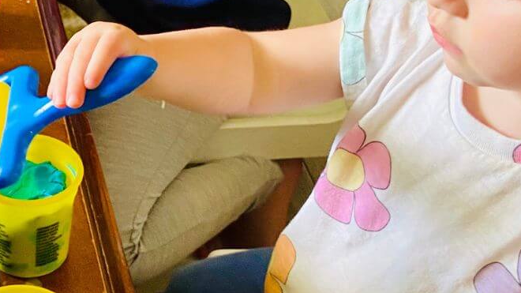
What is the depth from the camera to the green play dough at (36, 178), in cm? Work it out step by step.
Edge pixels: (4, 187), (62, 191)
Actual span across the line of sight ≈ 4.2 cm
Span in the image = √((62 − 4)² + (191 − 187)²) = 58 px
Focal length ≈ 760 px
Depth = focal length × actual span ÷ span in the image = 760 × 4.2 ÷ 58 = 55.0 cm
